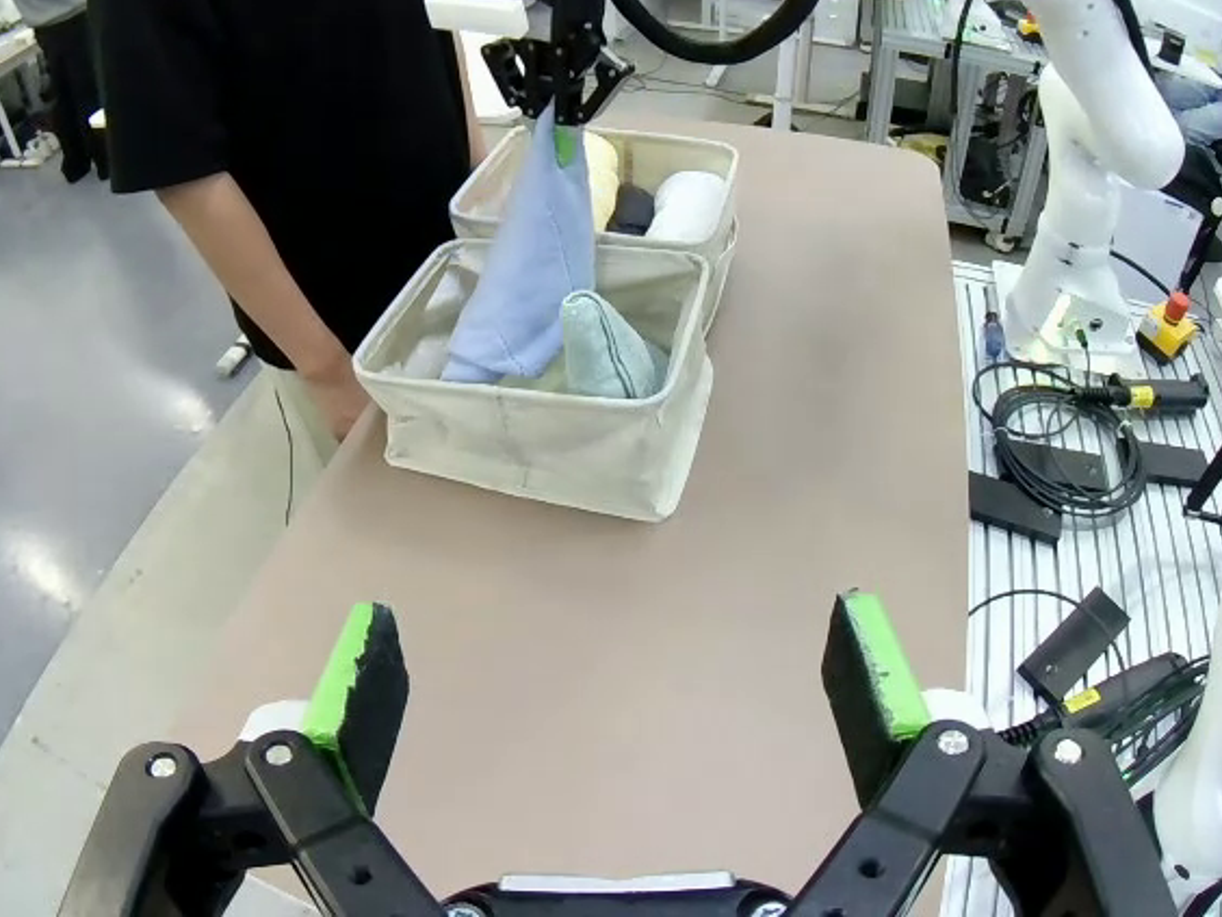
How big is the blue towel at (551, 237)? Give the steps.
Actual size ≈ 20.5 cm
Edges: (493, 383), (584, 155)
Size in pixels = √((584 − 493)² + (383 − 155)²) = 245 px
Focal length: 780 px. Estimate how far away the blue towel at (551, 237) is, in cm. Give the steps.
Depth = focal length × actual size ÷ size in pixels = 780 × 20.5 ÷ 245 = 65.3 cm
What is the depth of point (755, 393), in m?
0.775
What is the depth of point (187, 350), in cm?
230.8
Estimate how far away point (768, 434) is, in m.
0.735
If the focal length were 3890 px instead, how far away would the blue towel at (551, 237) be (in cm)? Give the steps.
Depth = focal length × actual size ÷ size in pixels = 3890 × 20.5 ÷ 245 = 325.5 cm
